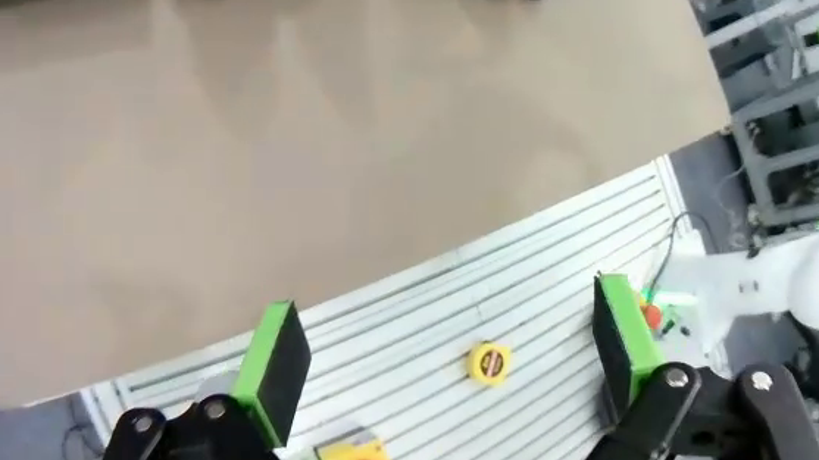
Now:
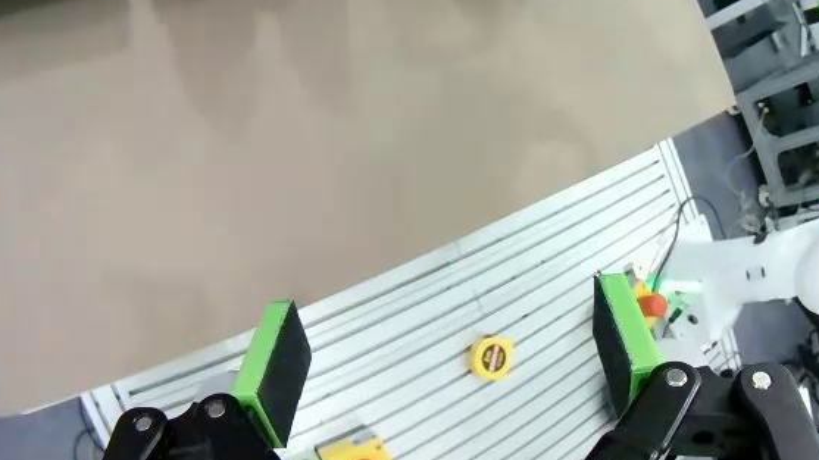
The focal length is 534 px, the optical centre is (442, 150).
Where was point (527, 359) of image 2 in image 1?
[524, 365]
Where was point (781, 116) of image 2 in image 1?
[772, 137]
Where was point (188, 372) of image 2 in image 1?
[192, 369]
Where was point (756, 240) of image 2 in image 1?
[749, 254]
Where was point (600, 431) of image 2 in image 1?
[596, 435]
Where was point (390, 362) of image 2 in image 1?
[391, 365]
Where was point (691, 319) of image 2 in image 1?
[684, 331]
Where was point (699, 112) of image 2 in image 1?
[696, 130]
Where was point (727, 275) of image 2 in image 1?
[720, 288]
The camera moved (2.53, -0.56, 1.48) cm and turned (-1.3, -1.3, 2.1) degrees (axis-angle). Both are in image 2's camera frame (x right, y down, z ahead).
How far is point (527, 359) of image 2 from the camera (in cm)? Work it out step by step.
Match in image 1: (524, 365)
Lens distortion: too large to triangulate
Estimated depth ~ 74.0 cm
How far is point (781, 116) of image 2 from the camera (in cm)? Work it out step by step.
Match in image 1: (772, 137)
Lens distortion: too large to triangulate
Estimated depth ~ 237.3 cm
